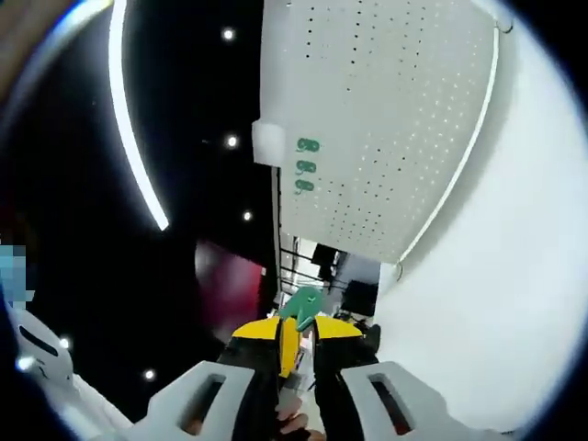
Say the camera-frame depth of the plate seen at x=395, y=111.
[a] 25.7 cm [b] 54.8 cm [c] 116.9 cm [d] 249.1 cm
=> a
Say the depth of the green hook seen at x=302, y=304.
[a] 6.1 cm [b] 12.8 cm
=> b
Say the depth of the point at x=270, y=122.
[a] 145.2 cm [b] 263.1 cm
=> b
